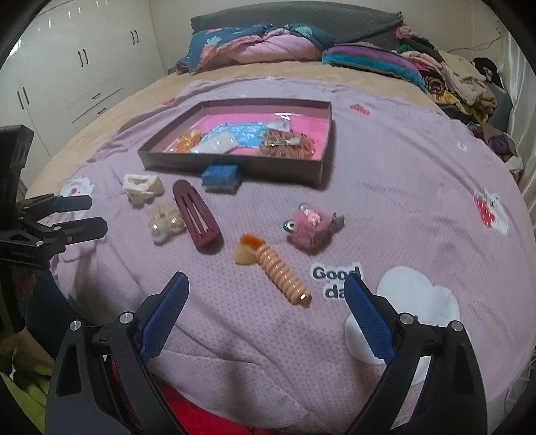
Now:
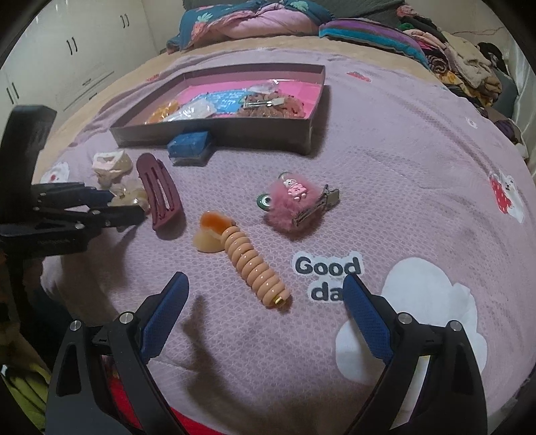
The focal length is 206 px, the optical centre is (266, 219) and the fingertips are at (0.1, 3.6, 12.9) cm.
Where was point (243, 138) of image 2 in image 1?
[264, 172]
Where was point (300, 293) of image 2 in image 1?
[317, 293]
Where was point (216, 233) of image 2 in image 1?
[252, 249]
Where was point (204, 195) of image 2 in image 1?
[237, 220]
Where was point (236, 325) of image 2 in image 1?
[271, 317]
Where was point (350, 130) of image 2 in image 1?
[353, 164]
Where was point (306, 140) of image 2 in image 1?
[318, 176]
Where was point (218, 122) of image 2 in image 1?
[245, 159]
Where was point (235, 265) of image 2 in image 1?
[268, 273]
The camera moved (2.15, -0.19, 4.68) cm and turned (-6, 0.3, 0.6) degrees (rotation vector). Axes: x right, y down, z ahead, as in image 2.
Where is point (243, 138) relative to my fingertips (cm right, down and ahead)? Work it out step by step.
Same point in image 1: (264, 172)
Lens distortion: too large to triangulate
Depth by eye: about 19.2 cm
Right of the camera: about -2.3 cm
Down from the camera: about -8.1 cm
Offset = (right, down, depth) - fingertips = (-2.3, -8.1, 19.2) - (0.1, 3.6, 12.9) = (-2.4, -11.7, 6.3) cm
Between the fingers? no
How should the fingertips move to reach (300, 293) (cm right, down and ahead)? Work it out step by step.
Same point in image 1: (317, 293)
Lens distortion: small
With the camera's turn undone = (317, 293) rotated by (6, -0.3, -0.6) degrees = (315, 269)
Shift in y = 269 - 293 = -24 px
Pixels from centre = 269 - 219 = 50 px
Depth = (focal length * move down - pixels from centre * move ahead) / shift = (206 * (-0.19) - 50 * 4.68) / (-24) = (-39.14 - 234) / (-24) = -273.14 / (-24) = 11.4 cm
Right of the camera: about 2.0 cm
Down from the camera: about 4.3 cm
Offset = (right, down, depth) - fingertips = (2.0, 4.3, 11.4) - (0.1, 3.6, 12.9) = (1.9, 0.7, -1.5) cm
Between the fingers? yes
